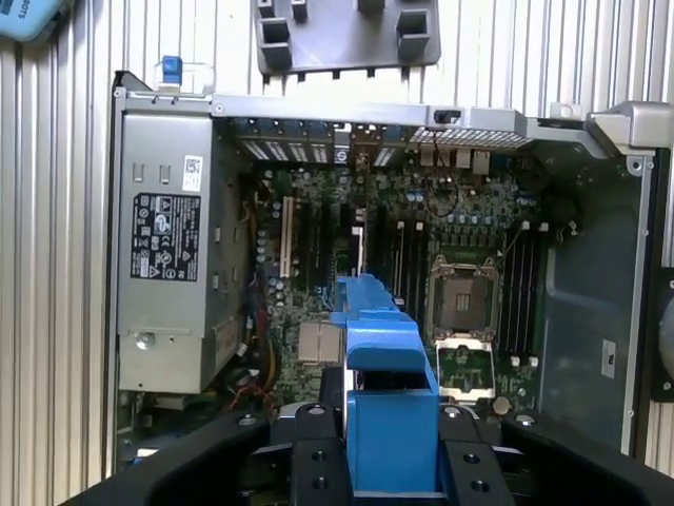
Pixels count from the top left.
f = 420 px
Input: What distance separates the spot at pixel x=70, y=425 from the camera in centimetres?
Output: 50.0
Input: What distance separates the spot at pixel x=531, y=373 from the camera in centimetres?
Output: 47.2
Input: What distance separates the spot at pixel x=514, y=117 from the camera in centimetres?
Output: 30.9
Input: What distance separates the spot at pixel x=144, y=39 from the camera in centimetres?
Output: 47.3
Input: What distance separates the spot at pixel x=241, y=257 from the camera in centimetres?
Output: 42.4
Input: What distance separates the spot at pixel x=241, y=195 from the camera in centimetres?
Output: 41.5
